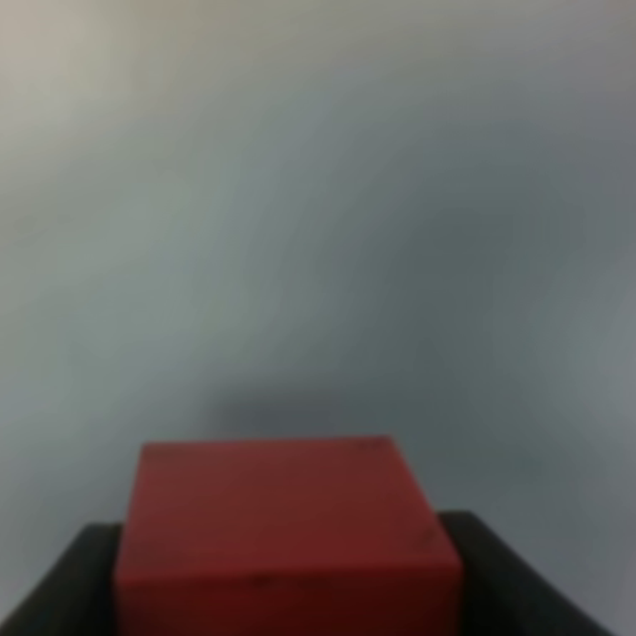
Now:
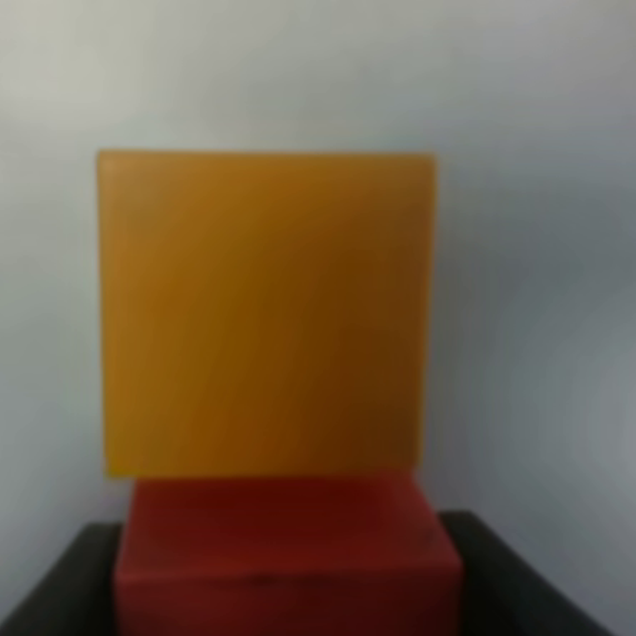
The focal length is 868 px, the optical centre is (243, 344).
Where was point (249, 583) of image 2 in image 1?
moved
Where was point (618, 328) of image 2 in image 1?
out of view
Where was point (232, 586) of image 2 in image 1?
moved
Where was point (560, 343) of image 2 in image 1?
out of view
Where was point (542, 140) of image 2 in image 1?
out of view
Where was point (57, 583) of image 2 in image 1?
on the gripper
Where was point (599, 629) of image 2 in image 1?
on the gripper
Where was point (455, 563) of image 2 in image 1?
on the gripper
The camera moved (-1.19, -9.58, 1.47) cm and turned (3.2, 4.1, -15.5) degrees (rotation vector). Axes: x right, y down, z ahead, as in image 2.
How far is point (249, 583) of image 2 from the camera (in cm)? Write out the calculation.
Match in image 1: it moved, so can't triangulate
Depth ≈ 10.7 cm
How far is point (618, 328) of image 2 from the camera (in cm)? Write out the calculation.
Match in image 1: out of view, so can't triangulate
Depth ≈ 14.9 cm
